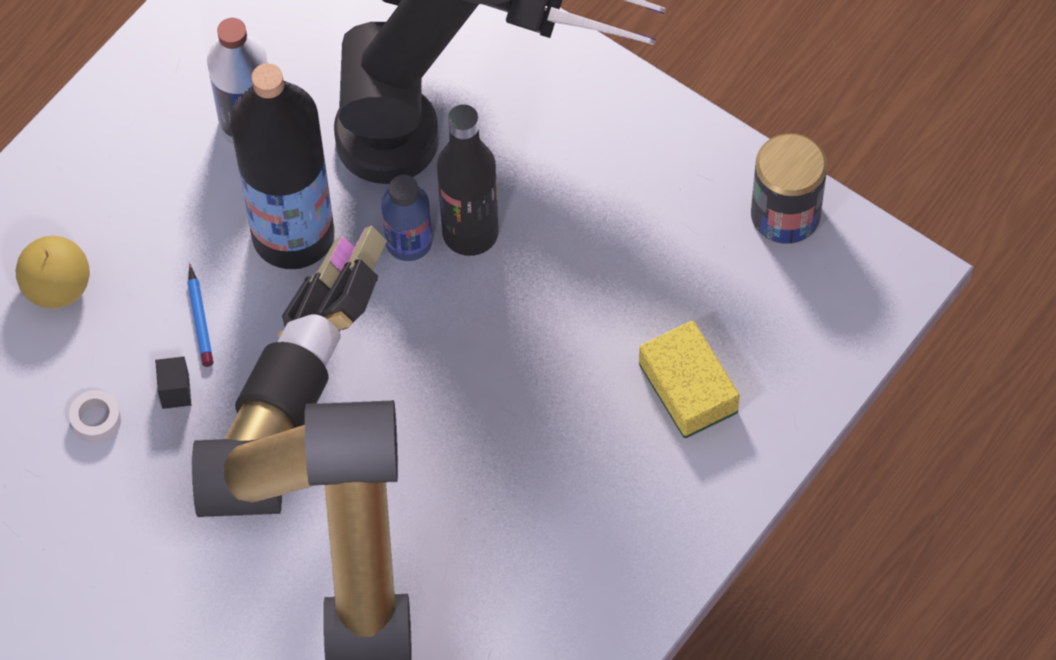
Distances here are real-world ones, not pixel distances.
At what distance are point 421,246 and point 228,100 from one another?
25.3cm

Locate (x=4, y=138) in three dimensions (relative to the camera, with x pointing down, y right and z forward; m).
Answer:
(-0.252, -0.688, 4.159)

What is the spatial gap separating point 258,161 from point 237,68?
176mm

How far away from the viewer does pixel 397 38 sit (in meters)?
3.17

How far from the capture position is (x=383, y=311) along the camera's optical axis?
329.7cm

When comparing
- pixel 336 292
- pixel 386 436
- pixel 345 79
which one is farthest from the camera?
pixel 345 79

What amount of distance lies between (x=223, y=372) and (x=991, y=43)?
1388 millimetres

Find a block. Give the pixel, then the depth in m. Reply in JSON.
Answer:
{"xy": [173, 382], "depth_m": 3.215}

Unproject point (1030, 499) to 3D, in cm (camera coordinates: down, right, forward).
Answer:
(20.9, 62.0, 389.9)

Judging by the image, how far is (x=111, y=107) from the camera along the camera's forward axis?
341.6 cm

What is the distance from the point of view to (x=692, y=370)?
3.21m

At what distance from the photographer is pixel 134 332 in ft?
10.79

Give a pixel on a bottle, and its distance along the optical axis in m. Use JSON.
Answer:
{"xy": [467, 186], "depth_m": 3.200}

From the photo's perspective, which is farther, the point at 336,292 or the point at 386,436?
the point at 336,292

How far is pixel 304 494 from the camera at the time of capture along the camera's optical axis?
3202 millimetres

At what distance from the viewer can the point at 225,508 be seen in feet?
9.61

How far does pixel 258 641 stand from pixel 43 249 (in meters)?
0.47

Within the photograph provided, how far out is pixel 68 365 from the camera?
327.3 cm
